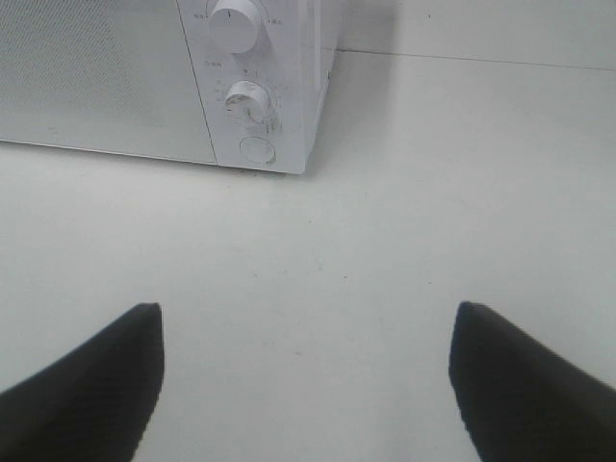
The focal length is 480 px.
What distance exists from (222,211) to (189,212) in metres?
0.034

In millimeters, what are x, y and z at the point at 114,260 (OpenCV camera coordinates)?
(-179, 45, 448)

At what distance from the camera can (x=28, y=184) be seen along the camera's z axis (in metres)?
0.508

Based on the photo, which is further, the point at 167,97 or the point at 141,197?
the point at 141,197

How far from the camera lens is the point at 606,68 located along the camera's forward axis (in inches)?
23.77

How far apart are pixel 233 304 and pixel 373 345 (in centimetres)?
12.4

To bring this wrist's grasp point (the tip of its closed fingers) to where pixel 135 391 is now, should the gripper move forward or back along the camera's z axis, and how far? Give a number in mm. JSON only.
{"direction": "back", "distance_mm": 19}

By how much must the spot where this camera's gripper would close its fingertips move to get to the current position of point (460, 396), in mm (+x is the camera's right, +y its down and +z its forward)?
(36, 13, -5)

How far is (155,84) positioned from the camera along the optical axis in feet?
1.393

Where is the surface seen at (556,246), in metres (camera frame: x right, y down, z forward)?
(0.228, 0.032, 0.444)

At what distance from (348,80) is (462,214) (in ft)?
0.773

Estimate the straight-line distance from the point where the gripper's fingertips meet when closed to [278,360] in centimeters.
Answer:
27.9

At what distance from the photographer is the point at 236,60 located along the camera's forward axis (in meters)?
0.388

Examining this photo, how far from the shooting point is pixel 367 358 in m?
0.384

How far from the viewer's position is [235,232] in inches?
18.25

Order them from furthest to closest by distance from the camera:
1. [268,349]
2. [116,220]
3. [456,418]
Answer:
1. [116,220]
2. [268,349]
3. [456,418]

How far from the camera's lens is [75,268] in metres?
0.445

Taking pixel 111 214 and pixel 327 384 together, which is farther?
pixel 111 214

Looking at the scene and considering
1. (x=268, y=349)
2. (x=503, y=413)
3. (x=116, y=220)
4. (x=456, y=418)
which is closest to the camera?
(x=503, y=413)

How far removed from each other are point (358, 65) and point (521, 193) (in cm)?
26.4

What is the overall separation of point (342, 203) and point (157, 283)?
0.191 m

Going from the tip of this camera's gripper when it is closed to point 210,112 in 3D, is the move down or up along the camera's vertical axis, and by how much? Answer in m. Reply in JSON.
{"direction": "up", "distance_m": 0.122}

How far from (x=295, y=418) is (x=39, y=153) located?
400mm

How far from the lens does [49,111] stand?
18.76 inches

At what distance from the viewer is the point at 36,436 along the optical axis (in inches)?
2.57

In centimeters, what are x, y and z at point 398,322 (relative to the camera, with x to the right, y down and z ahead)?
(7.6, 9.2, 40.2)

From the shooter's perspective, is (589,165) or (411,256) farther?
(589,165)
